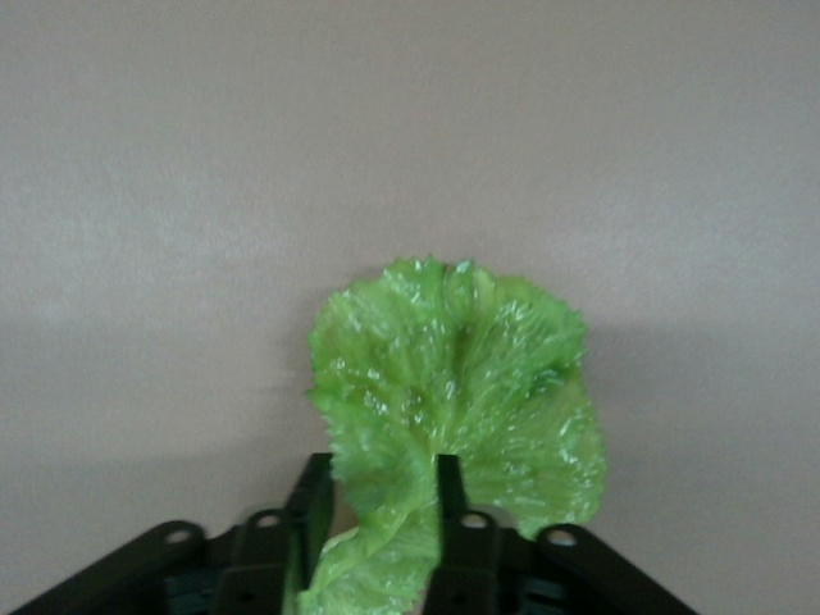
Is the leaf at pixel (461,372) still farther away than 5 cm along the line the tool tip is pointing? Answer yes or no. no
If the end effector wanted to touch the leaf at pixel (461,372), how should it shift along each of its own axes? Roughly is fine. right 3 cm; up 4 cm; forward 2 cm
